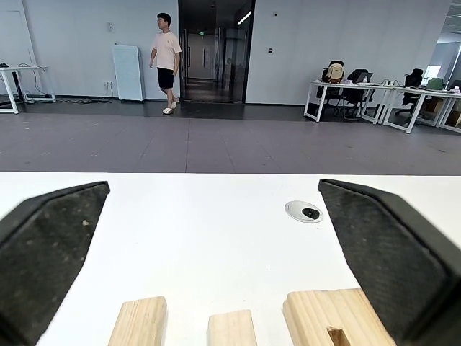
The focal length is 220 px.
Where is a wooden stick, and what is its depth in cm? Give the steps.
Location: (140, 324)
Opposite edges: (116, 321), (165, 321)
Size in the image = 165 − 116 = 49 px
Physical size ≈ 3.9 cm
Depth = focal length × physical size ÷ size in the image = 220 × 3.9 ÷ 49 = 17.5 cm
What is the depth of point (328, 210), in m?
0.09
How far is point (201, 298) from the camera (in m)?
0.23
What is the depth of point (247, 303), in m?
0.22
